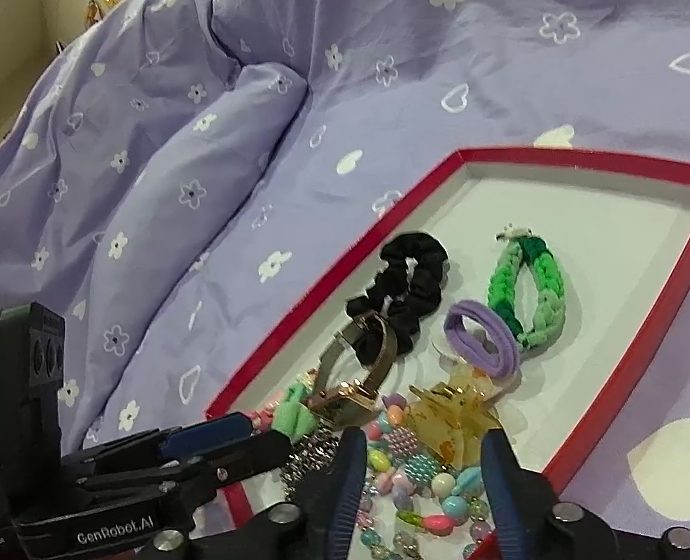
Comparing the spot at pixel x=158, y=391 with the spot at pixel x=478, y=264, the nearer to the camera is the spot at pixel x=478, y=264.
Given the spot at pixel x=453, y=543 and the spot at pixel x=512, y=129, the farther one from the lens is the spot at pixel x=512, y=129.
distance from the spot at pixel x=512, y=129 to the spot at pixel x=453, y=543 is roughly 31.7 cm
